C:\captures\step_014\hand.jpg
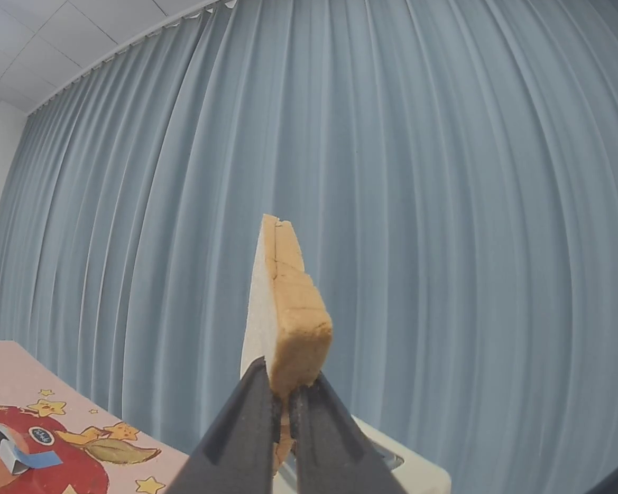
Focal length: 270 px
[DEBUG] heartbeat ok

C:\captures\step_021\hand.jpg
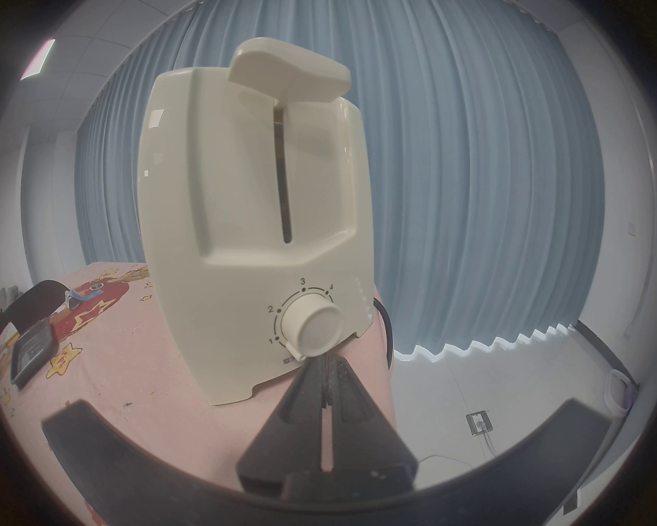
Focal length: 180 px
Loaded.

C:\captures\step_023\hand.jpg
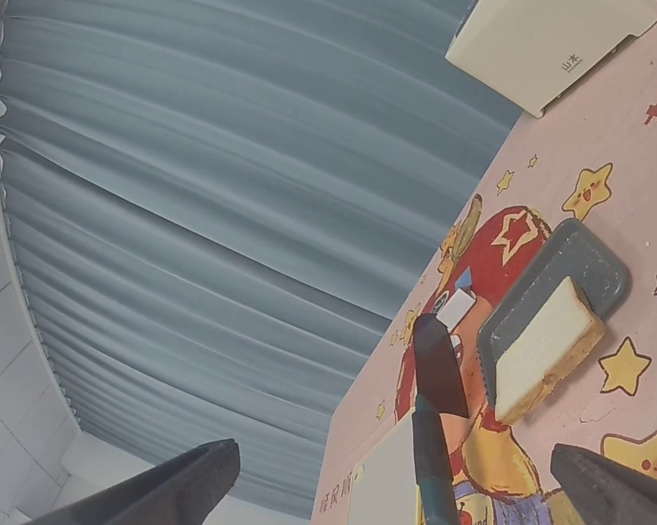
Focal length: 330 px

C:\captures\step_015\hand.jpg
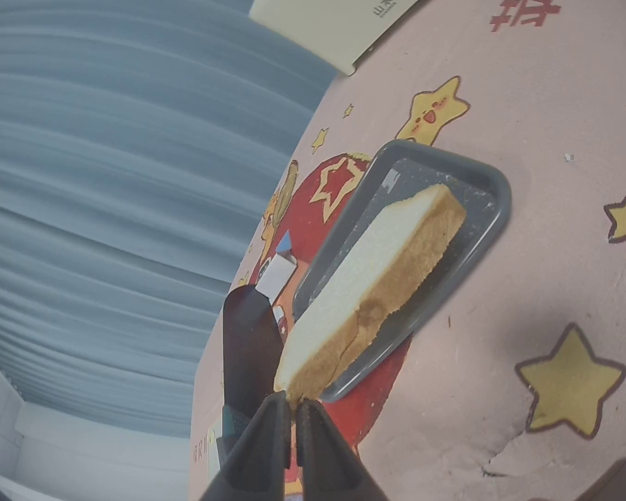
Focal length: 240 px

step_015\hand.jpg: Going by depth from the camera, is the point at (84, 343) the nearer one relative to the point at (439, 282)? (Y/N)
N
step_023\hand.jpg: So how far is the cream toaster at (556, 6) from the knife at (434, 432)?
Estimated: 42.5cm.
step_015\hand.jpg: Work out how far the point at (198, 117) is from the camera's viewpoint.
Close to 72.6cm.
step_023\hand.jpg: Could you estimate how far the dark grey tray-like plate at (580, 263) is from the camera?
20.3cm.
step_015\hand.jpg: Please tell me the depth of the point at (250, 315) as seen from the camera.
Looks like 22.5cm.
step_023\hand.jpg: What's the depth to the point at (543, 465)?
Roughly 16.7cm from the viewpoint.
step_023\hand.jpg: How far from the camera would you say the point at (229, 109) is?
Somewhere near 104.9cm.
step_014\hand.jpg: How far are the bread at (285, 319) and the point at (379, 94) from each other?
Roughly 102.8cm in a straight line.
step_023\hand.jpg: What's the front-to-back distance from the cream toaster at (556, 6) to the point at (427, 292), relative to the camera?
The gap is 33.0cm.
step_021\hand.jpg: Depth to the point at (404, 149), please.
Its depth is about 62.3cm.
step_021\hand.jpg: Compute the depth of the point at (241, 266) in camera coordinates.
6.6cm.
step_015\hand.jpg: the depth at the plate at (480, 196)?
It's about 9.5cm away.
